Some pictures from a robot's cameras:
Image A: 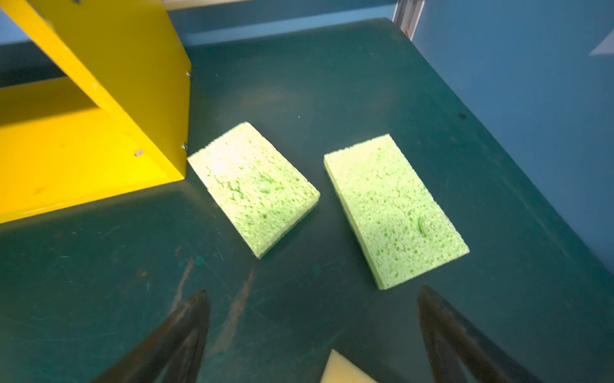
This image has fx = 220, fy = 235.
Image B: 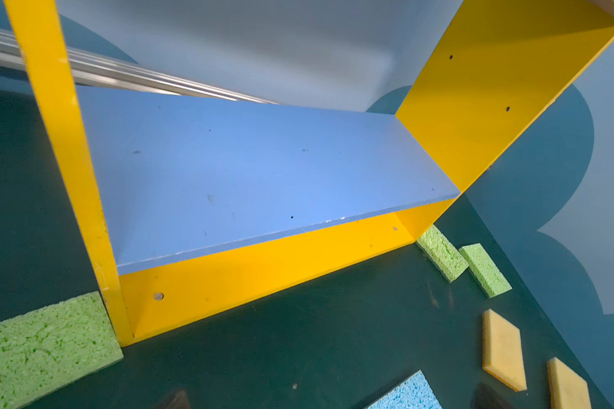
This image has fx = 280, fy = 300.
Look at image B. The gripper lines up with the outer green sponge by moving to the left.
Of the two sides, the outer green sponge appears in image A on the right.
